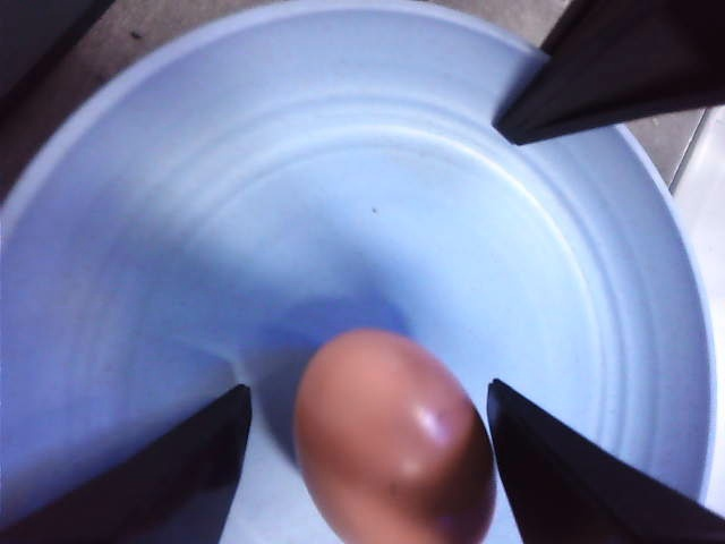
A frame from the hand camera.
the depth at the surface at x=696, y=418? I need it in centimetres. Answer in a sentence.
From where the picture was taken, the surface at x=696, y=418 is about 16.2 cm away.
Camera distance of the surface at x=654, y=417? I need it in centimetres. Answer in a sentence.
From the viewpoint of this photo, the surface at x=654, y=417 is 16.8 cm away.
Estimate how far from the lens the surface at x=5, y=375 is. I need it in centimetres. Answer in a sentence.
The photo places the surface at x=5, y=375 at a depth of 10.4 cm.
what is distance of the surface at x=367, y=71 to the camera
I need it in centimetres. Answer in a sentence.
From where the picture was taken, the surface at x=367, y=71 is about 14.3 cm away.
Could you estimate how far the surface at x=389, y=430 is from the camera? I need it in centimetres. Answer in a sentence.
The camera sees the surface at x=389, y=430 at a depth of 10.4 cm.
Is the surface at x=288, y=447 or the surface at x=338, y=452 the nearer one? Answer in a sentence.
Of the surface at x=288, y=447 and the surface at x=338, y=452, nearest the camera position is the surface at x=338, y=452.
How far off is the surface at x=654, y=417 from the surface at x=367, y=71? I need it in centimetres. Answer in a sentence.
The Euclidean distance from the surface at x=367, y=71 to the surface at x=654, y=417 measures 14.0 cm.
